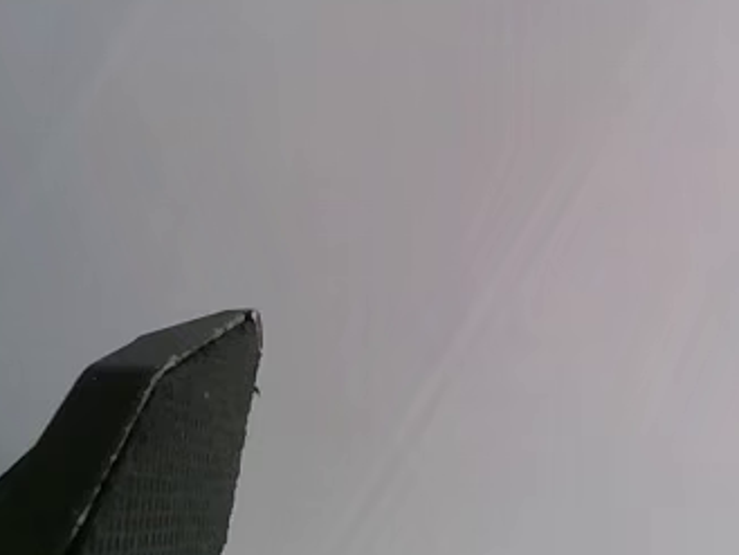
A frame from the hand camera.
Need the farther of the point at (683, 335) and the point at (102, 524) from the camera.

The point at (683, 335)

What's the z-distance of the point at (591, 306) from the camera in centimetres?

67.3 cm

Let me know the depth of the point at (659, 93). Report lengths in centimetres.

64.6 cm

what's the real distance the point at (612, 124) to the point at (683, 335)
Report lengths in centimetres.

17.2 cm

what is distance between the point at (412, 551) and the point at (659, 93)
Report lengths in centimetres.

41.0 cm

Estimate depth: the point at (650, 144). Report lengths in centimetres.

65.1 cm

